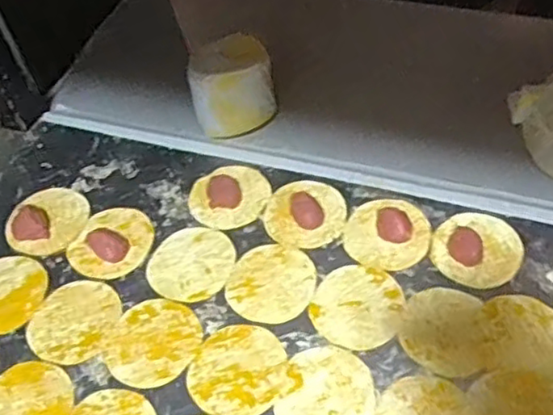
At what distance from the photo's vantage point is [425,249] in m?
0.60

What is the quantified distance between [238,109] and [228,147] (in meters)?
0.05

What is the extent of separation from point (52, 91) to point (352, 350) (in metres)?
0.51

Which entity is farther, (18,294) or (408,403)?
(18,294)

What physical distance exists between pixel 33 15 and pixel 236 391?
635 millimetres

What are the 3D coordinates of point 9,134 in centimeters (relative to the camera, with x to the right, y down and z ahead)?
(-30.4, -8.3, 75.1)

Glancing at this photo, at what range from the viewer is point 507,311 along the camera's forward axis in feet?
1.83

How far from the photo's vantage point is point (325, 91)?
0.96 m

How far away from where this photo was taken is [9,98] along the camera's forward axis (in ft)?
2.41

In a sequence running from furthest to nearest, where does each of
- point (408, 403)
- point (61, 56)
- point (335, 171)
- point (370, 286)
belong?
point (61, 56), point (335, 171), point (370, 286), point (408, 403)

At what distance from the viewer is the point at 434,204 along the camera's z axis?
64.4cm

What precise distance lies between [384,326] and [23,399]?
31.3 centimetres

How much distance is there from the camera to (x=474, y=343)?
543 millimetres

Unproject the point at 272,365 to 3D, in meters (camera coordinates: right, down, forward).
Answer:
(-0.003, 0.134, 0.551)

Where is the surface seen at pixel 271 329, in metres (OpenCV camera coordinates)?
(-0.004, 0.108, 0.573)

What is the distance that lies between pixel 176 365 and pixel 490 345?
0.882 feet

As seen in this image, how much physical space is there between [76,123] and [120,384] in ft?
1.11

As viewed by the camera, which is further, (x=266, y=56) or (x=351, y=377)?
(x=266, y=56)

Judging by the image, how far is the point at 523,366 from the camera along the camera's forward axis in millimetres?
525

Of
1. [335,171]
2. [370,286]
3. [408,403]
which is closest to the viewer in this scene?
[408,403]

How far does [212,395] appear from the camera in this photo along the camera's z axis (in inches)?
21.25

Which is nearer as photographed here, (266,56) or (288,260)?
(288,260)

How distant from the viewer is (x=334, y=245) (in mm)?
621
